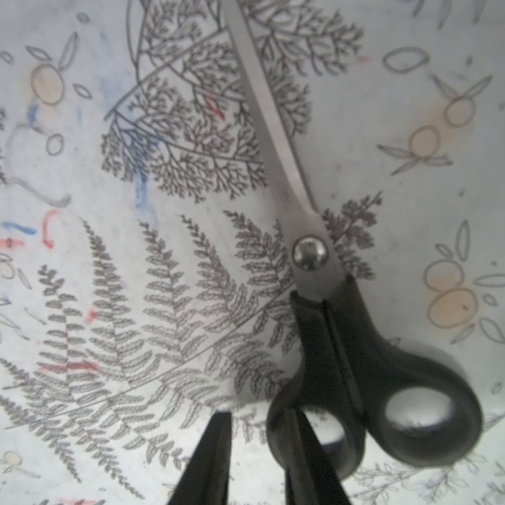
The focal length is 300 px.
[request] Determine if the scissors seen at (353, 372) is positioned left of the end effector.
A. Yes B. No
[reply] B
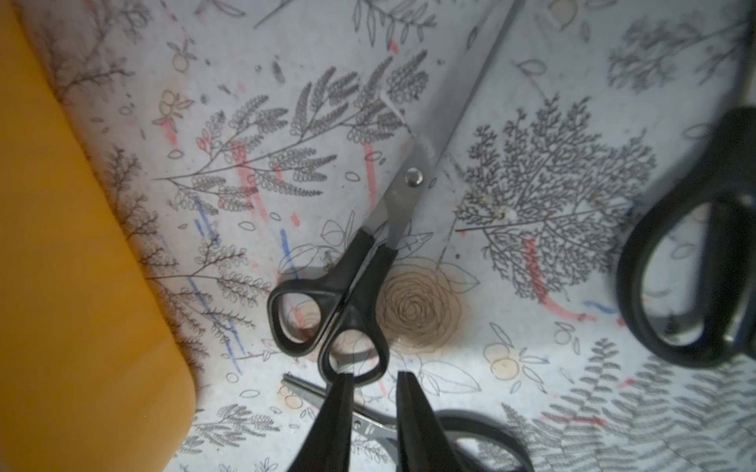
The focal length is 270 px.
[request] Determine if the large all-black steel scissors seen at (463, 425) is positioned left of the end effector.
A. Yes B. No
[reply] B
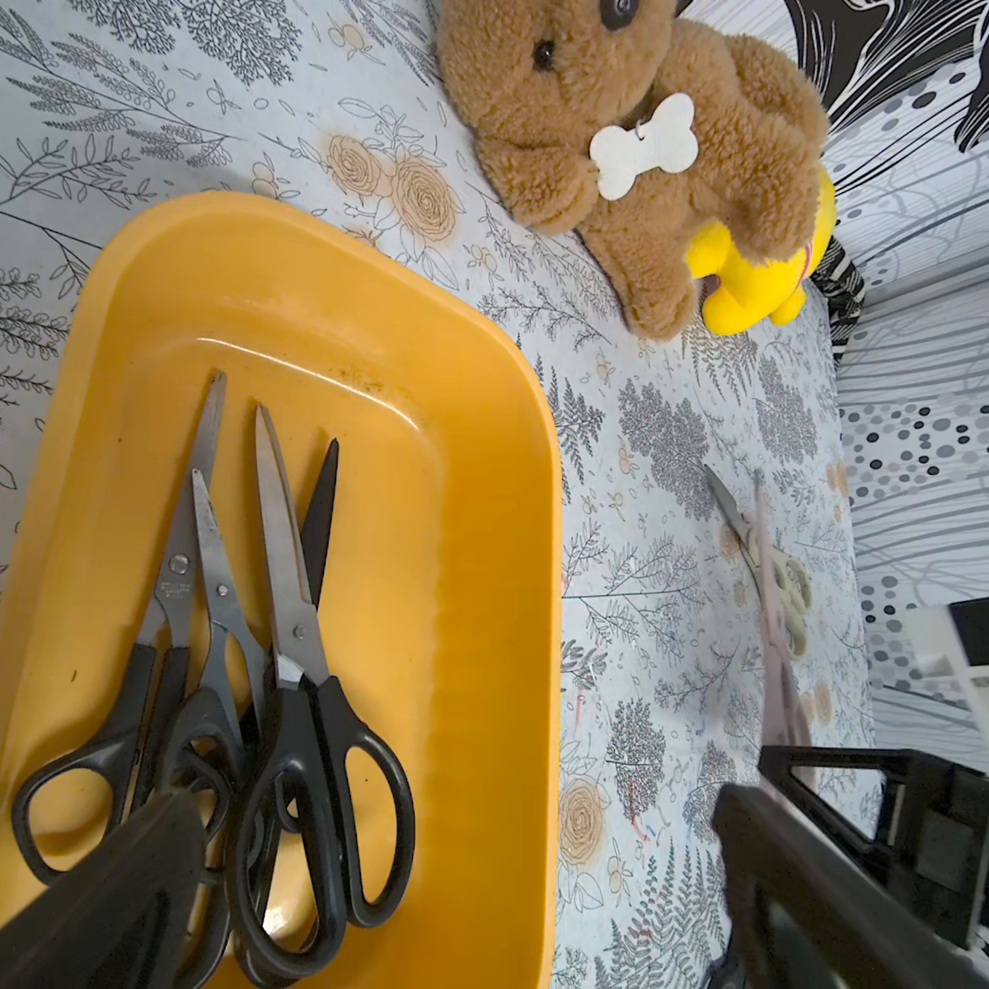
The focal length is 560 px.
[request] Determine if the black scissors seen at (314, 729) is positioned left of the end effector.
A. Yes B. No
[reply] A
